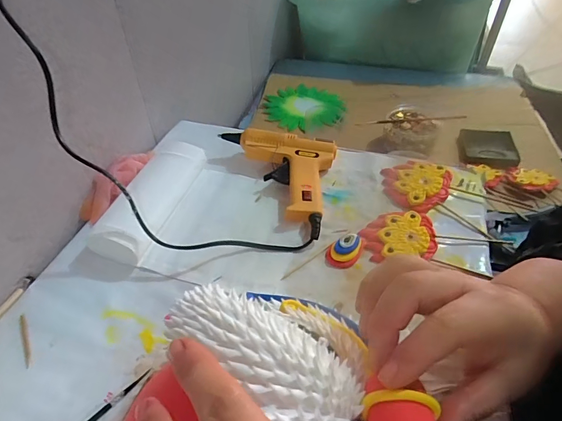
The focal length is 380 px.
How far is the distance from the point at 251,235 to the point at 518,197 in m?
0.499

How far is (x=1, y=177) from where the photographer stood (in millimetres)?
321

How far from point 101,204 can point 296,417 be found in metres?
0.342

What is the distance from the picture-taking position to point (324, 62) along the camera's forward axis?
1.086m

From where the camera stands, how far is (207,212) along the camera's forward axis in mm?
425

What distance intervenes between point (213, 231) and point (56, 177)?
169 millimetres

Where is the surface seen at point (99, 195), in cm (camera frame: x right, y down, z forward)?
(-20.3, -1.7, 41.7)

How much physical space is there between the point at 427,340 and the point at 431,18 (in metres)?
0.969

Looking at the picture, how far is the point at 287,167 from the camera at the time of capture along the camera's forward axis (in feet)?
1.510

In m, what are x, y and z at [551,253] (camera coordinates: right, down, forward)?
(0.200, 0.032, 0.288)

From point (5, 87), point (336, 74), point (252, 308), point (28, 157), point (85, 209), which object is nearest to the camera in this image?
point (252, 308)

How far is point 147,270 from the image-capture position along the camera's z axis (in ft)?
1.235

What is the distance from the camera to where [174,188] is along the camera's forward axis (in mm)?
424

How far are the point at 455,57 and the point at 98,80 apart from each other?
97.4 centimetres

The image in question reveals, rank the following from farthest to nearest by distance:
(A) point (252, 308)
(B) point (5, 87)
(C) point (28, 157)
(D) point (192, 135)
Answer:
1. (D) point (192, 135)
2. (C) point (28, 157)
3. (B) point (5, 87)
4. (A) point (252, 308)

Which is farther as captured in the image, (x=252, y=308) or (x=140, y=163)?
(x=140, y=163)

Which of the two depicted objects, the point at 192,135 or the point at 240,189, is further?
the point at 192,135

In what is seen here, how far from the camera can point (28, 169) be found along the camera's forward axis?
34.5 centimetres

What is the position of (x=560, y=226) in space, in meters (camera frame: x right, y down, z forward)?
(0.219, 0.013, 0.306)

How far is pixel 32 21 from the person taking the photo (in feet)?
1.053

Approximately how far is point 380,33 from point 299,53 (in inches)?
8.89

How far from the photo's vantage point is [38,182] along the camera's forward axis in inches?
14.21

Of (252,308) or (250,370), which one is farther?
(252,308)
